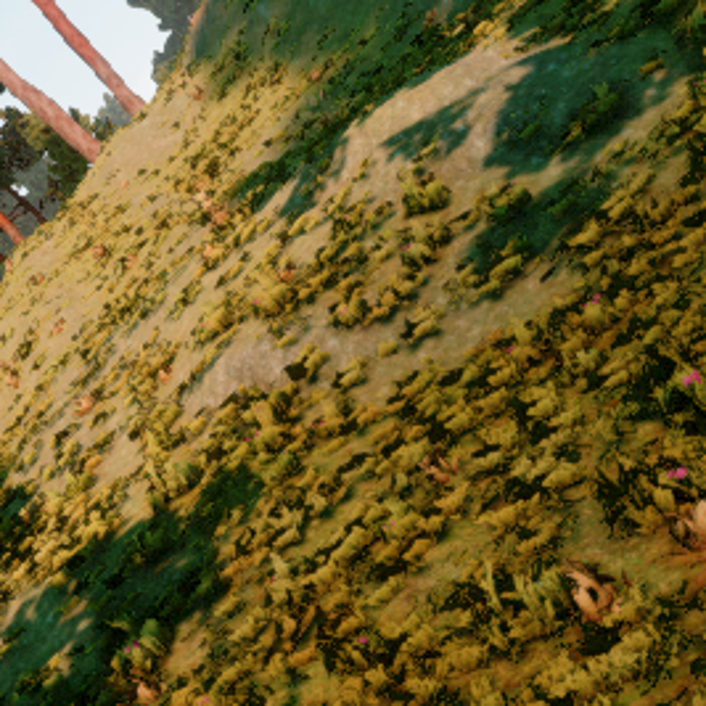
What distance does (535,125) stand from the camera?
12.0 m

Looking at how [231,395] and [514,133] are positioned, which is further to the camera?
[514,133]

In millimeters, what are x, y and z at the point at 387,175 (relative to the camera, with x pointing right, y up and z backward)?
(379, 2434, -13455)

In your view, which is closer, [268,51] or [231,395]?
[231,395]

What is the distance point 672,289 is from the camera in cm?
842

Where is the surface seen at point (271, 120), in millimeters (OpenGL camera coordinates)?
(-2231, 5577, -22839)

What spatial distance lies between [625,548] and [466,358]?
3.64 meters

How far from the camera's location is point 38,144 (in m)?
57.4

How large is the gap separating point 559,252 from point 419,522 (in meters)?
3.92

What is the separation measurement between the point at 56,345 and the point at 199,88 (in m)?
10.2

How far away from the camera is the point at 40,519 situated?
11739 mm

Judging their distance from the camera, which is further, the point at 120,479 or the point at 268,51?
the point at 268,51

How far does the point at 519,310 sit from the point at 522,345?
0.98 m

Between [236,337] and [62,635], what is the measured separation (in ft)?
17.0

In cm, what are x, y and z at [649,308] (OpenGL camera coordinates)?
(253, 29, -834)

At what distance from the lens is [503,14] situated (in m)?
16.0

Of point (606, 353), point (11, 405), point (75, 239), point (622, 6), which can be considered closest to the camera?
point (606, 353)

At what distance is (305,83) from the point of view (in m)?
23.2

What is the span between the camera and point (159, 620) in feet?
26.0

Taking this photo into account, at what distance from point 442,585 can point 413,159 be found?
7942 mm

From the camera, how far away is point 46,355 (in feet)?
65.4

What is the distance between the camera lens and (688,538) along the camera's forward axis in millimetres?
5761

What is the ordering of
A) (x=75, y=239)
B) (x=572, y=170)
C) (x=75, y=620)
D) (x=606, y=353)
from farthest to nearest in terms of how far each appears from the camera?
(x=75, y=239)
(x=572, y=170)
(x=75, y=620)
(x=606, y=353)
